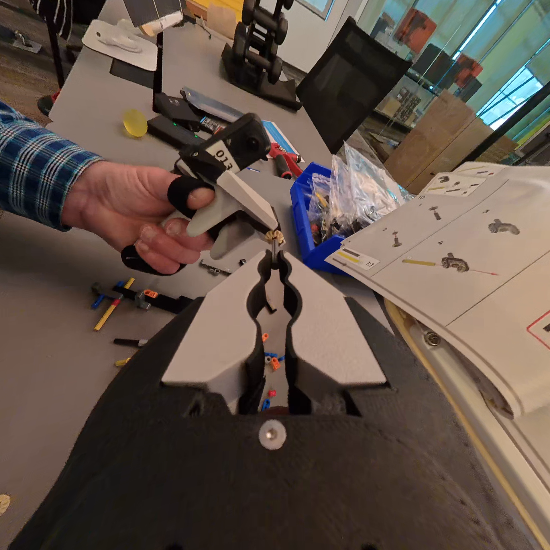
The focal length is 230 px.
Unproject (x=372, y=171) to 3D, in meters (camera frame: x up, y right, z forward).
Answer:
(0.197, 0.185, 0.439)

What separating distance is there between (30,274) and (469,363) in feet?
1.401

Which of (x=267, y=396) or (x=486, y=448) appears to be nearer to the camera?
(x=486, y=448)

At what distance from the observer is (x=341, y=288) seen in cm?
45.4

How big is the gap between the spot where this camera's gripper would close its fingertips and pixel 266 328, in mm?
208

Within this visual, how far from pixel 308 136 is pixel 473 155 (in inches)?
46.06

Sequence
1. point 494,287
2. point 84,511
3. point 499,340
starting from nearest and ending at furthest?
point 84,511, point 499,340, point 494,287

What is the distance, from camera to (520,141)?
3709 millimetres

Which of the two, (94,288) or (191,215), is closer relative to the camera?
(191,215)

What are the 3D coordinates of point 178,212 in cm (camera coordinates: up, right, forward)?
(6.0, -9.3, 22.2)

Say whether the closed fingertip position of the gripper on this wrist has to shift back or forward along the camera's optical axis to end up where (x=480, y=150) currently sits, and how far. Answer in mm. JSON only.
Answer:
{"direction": "forward", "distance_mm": 1184}

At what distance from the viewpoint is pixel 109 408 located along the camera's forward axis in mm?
57

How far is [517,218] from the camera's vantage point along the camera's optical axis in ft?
0.667

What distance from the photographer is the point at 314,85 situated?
3.545ft

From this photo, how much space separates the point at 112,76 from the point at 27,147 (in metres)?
0.556

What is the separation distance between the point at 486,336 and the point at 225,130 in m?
0.297

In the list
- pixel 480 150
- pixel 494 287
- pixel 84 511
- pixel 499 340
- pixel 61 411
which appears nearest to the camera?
pixel 84 511

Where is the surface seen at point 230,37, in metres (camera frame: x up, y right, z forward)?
(1.149, -0.217, 1.117)

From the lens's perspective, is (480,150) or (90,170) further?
(480,150)

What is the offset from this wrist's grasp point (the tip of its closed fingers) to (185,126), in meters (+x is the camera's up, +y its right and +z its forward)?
(0.345, -0.217, 0.407)

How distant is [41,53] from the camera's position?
1595 millimetres

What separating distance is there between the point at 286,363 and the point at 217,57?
1.293 meters

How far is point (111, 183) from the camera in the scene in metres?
0.209

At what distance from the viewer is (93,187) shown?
0.212 meters

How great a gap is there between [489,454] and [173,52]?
1208 millimetres

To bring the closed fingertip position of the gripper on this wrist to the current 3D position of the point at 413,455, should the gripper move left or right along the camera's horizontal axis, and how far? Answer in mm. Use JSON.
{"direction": "right", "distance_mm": 27}

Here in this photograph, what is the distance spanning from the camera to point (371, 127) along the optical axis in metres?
4.236
